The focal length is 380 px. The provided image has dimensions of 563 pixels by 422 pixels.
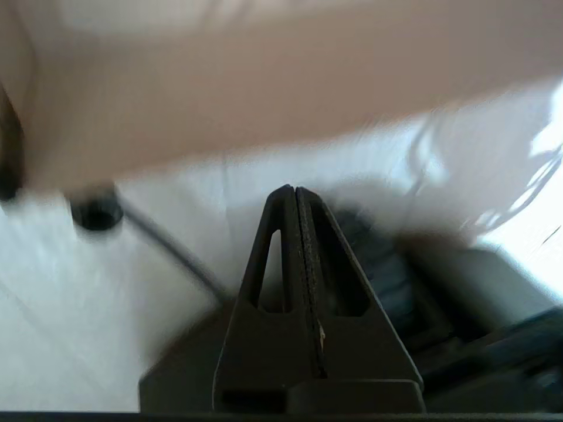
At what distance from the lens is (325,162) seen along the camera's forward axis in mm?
374

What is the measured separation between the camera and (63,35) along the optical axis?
8.64 inches

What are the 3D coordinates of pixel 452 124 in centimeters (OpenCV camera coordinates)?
(17.9, -9.1, 40.9)

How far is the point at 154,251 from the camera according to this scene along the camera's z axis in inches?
13.98

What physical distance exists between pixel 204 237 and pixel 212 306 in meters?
0.107

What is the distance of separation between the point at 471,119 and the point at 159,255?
13.89 inches

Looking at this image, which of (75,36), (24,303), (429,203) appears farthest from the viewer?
(429,203)

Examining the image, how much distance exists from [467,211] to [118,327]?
1.498ft

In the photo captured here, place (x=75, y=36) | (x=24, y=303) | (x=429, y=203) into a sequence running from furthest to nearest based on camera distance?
1. (x=429, y=203)
2. (x=24, y=303)
3. (x=75, y=36)

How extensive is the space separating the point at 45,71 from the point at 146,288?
0.733 ft

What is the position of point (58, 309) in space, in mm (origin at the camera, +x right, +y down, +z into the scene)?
(-213, 94, 350)

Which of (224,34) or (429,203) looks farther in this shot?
(429,203)

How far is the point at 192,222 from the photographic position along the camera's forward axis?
35.3 centimetres

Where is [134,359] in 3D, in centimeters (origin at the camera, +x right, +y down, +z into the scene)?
(-17.3, 17.5, 43.6)

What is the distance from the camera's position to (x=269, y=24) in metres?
0.258

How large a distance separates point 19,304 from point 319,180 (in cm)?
30.2

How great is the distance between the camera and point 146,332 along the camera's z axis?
41.6 cm

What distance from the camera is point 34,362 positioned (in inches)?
14.90

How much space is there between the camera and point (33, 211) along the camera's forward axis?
0.941 feet

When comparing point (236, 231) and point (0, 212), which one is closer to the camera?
point (0, 212)

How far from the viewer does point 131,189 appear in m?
0.312

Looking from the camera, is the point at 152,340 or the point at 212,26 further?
the point at 152,340

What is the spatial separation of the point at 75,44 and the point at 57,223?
145mm
